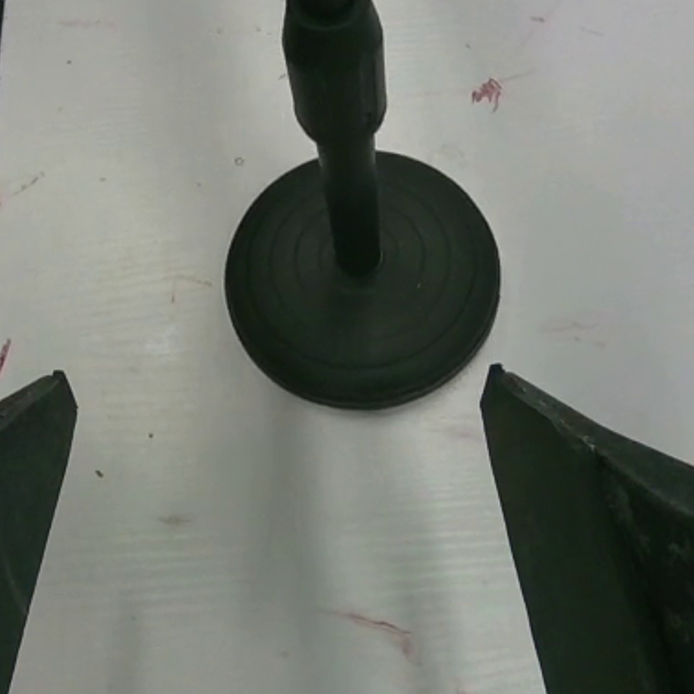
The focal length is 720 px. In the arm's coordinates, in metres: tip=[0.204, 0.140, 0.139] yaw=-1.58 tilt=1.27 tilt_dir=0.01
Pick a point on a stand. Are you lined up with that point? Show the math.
Stand: pixel (363, 262)
Spot straight below the gripper: (308, 485)
Error right in the image ≈ 0.023 m
Error up in the image ≈ 0.080 m
Image right, in the arm's axes = (cos(yaw), sin(yaw)) = (cos(-1.58), sin(-1.58)) = (-0.009, -1.000)
Image up, in the arm's axes = (-sin(yaw), cos(yaw)) = (1.000, -0.009)
Move = error right · image right + error up · image up = 0.023 · (-0.009, -1.000) + 0.080 · (1.000, -0.009) = (0.080, -0.024) m
New position = tip + move = (0.204, 0.140) + (0.080, -0.024) = (0.284, 0.116) m
Length of the move = √(0.080² + (-0.024)²) = 0.084 m
Lined up (within 0.02 m)? 0.084 ≥ 0.02, so no
